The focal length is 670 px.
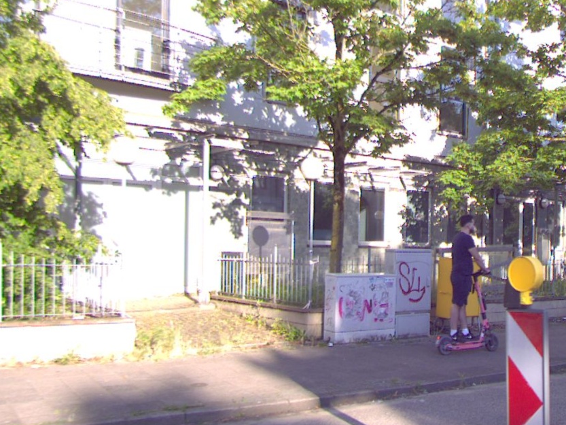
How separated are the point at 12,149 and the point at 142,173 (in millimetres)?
5412

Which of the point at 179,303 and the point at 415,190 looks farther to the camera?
the point at 415,190

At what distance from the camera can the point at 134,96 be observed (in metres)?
14.4

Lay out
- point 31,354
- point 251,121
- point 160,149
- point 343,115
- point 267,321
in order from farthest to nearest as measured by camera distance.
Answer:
point 251,121 > point 160,149 > point 343,115 > point 267,321 > point 31,354

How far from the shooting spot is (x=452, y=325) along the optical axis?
9345 millimetres

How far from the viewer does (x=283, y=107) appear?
53.3ft

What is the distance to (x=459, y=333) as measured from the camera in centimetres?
933

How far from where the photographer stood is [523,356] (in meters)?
8.87

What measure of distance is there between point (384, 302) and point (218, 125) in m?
6.49

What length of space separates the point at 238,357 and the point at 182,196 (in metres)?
6.61

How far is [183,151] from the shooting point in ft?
48.8

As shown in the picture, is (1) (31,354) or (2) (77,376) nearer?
(2) (77,376)

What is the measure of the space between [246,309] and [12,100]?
4.66m

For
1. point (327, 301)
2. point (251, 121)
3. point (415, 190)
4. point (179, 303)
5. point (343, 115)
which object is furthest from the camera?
point (415, 190)

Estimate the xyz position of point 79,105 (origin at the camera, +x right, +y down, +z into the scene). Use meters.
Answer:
(-2.45, -1.27, 9.10)

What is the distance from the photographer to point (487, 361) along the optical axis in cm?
849

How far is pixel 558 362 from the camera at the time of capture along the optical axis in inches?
339

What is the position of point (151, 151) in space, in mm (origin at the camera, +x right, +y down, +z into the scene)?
(-2575, -1178, 14574)

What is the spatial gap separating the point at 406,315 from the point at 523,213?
12120 millimetres

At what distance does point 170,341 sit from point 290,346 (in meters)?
1.63

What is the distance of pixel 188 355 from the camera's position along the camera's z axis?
352 inches

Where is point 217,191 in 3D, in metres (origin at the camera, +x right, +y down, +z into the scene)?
(-1.37, -0.43, 15.31)

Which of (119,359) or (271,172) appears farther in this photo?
(271,172)
